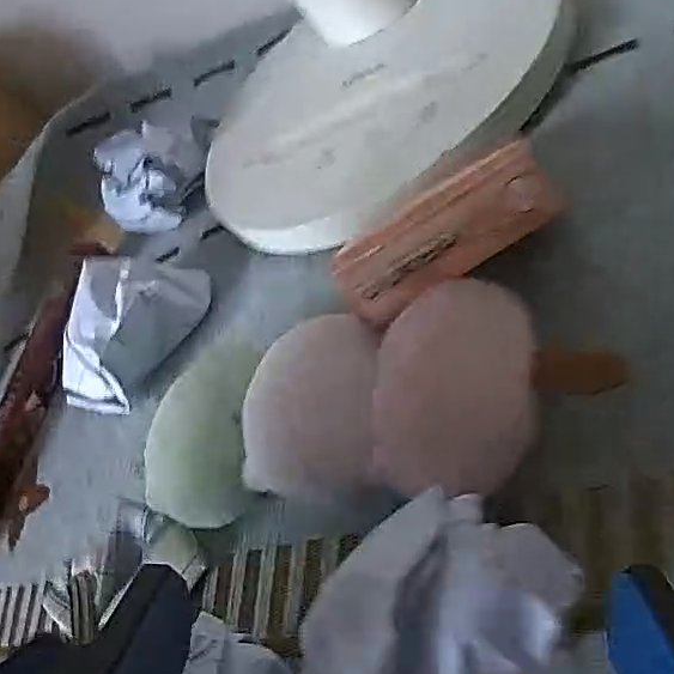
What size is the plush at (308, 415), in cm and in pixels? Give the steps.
True span: about 4.4 cm
Opposite edges: (304, 498), (314, 318)
Span in the image = sqrt((314 - 304)^2 + (498 - 318)^2) = 180 px
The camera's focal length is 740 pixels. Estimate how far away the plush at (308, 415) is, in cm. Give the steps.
Depth = focal length * true span / span in the image = 740 * 4.4 / 180 = 18.1 cm
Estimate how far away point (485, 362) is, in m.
0.151
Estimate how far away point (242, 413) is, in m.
0.180
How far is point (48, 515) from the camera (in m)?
0.264
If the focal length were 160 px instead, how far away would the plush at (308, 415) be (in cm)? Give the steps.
Depth = focal length * true span / span in the image = 160 * 4.4 / 180 = 3.9 cm
